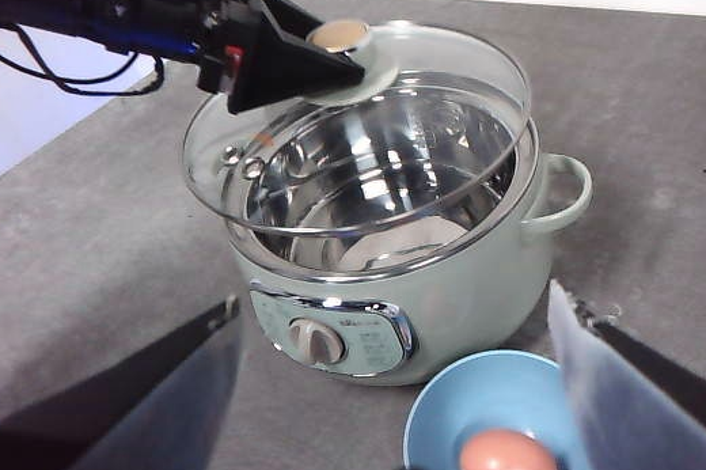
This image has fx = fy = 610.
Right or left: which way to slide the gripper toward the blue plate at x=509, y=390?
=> To center on the blue plate at x=509, y=390, the arm must translate right.
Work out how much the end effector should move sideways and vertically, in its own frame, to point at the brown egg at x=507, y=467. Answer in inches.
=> The in-plane displacement from the gripper axis to the brown egg at x=507, y=467 amounts to 2.4 in to the right and 8.1 in down.
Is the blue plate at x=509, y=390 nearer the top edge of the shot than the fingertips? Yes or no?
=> No.
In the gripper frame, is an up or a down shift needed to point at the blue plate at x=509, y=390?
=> For pointing at the blue plate at x=509, y=390, the required vertical shift in the tool frame is down.
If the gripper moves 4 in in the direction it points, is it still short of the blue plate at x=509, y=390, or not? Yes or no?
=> Yes.
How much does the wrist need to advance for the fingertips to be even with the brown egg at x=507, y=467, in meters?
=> The fingertips would come level with the brown egg at x=507, y=467 after a forward move of 0.162 m.
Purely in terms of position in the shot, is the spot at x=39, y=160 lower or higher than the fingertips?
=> The spot at x=39, y=160 is higher in the shot.
